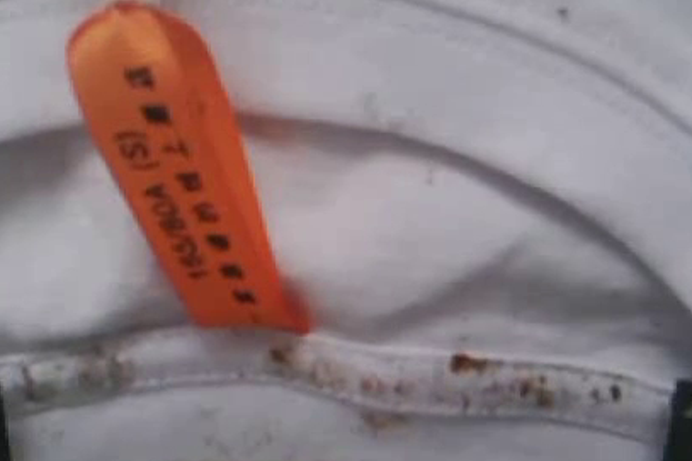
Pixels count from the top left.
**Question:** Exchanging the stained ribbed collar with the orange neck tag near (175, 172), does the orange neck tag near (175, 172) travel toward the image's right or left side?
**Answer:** Right.

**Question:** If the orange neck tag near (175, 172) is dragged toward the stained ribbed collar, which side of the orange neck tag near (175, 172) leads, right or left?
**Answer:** Right.

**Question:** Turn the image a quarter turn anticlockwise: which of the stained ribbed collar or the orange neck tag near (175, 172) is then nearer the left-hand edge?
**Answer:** The orange neck tag.

